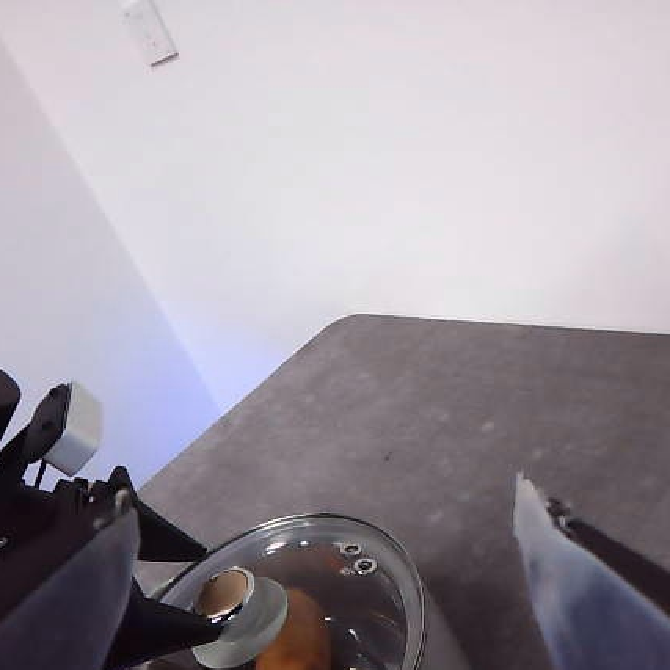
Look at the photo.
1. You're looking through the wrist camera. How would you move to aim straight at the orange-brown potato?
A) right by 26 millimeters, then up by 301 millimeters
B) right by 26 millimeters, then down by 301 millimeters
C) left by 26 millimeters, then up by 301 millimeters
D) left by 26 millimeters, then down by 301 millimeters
D
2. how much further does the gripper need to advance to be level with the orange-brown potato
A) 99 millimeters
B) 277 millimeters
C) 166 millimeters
B
